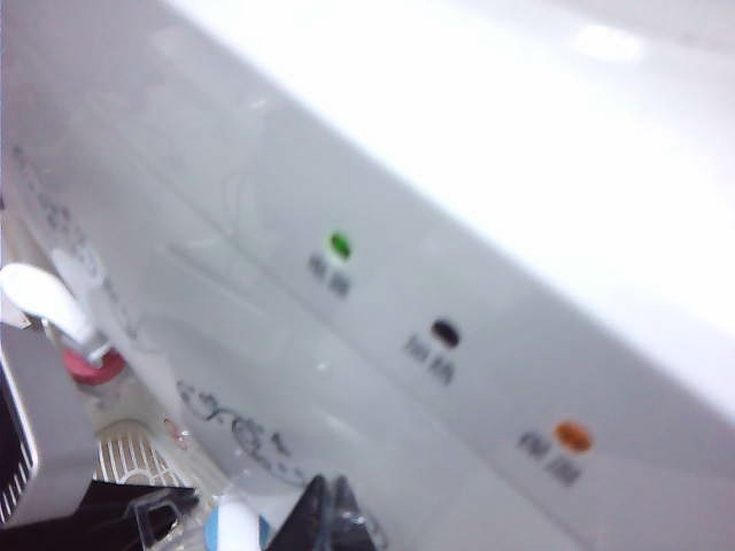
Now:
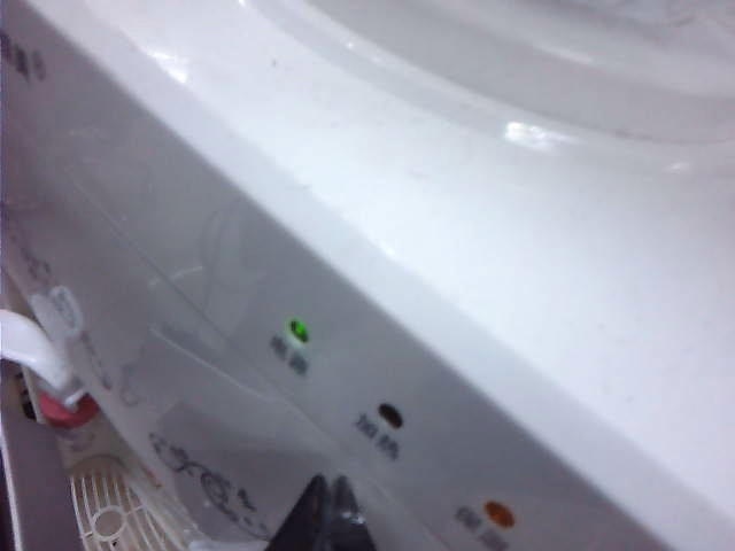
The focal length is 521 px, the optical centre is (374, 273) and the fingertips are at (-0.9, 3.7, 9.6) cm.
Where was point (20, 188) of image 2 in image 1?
[36, 127]
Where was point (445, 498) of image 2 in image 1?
[506, 426]
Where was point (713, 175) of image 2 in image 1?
out of view
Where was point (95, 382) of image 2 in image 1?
[120, 334]
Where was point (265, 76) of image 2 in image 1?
out of view
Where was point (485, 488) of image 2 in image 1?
[557, 406]
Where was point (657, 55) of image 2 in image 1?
out of view
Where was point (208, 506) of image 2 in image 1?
[239, 455]
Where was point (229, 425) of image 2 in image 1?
[260, 363]
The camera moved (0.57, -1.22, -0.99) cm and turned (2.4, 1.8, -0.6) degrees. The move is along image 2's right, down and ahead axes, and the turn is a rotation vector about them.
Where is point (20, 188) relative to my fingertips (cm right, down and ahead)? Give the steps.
Match in image 1: (36, 127)
Lens distortion: small
Corrected for the turn = (36, 127) rotated by (-2.4, -1.8, 0.6) degrees = (18, 144)
Parallax in y = 144 - 188 = -44 px
Pixels from centre = 144 - 273 = -129 px
Depth = (focal length × move down - pixels from centre × move ahead) / parallax = (521 × (-1.22) - (-129) × (-0.99)) / (-44) = (-635.62 - 127.71) / (-44) = -763.33 / (-44) = 17.3 cm
Right of the camera = (x - centre x) × depth / focal length = (20 - 374) × 17.3 / 521 = -11.8 cm
Down from the camera = (y - centre y) × depth / focal length = (188 - 273) × 17.3 / 521 = -2.8 cm
Offset = (right, down, depth) - fingertips = (-11.8, -2.8, 17.3) - (-0.9, 3.7, 9.6) = (-10.9, -6.5, 7.7) cm
Between the fingers? no
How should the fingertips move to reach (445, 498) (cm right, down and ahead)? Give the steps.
Match in image 1: (506, 426)
Lens distortion: small
Corrected for the turn = (506, 426) rotated by (-2.4, -1.8, 0.6) degrees = (489, 450)
Parallax in y = 450 - 498 = -48 px
Pixels from centre = 450 - 273 = 177 px
Depth = (focal length × move down - pixels from centre × move ahead) / parallax = (521 × (-1.22) - 177 × (-0.99)) / (-48) = (-635.62 - (-175.23)) / (-48) = -460.39 / (-48) = 9.6 cm
Right of the camera = (x - centre x) × depth / focal length = (445 - 374) × 9.6 / 521 = 1.3 cm
Down from the camera = (y - centre y) × depth / focal length = (498 - 273) × 9.6 / 521 = 4.1 cm
Offset = (right, down, depth) - fingertips = (1.3, 4.1, 9.6) - (-0.9, 3.7, 9.6) = (2.2, 0.4, 0.0) cm
Between the fingers? maybe
